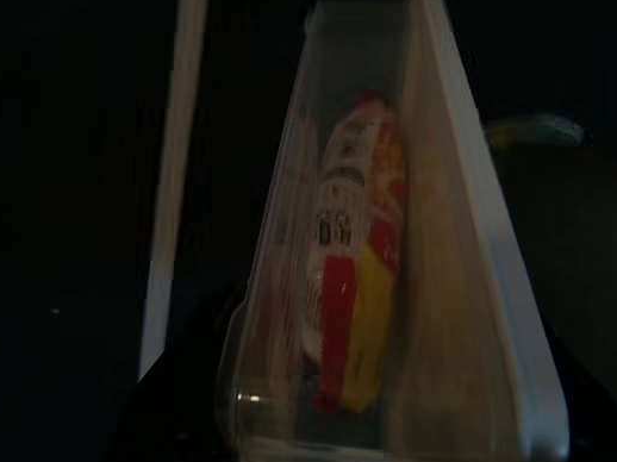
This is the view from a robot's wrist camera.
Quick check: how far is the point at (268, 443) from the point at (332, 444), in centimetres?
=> 1.1
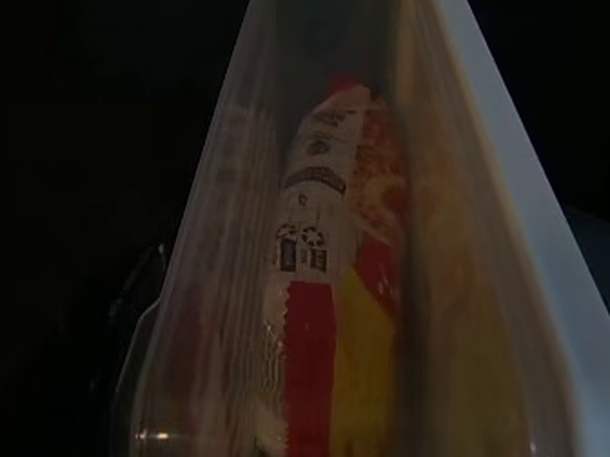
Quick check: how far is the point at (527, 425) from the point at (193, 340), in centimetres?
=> 3.7
